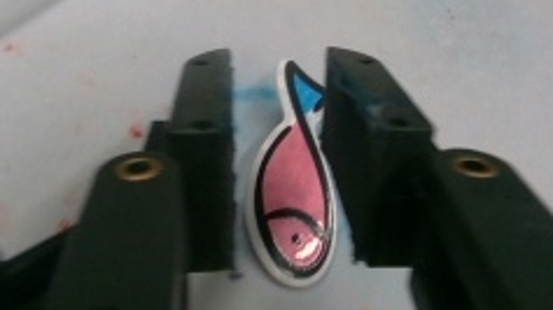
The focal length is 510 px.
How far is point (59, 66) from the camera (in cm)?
13.4
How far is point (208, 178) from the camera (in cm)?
8.4
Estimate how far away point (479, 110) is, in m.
0.160
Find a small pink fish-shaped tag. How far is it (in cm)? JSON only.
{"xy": [290, 201], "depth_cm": 11.7}
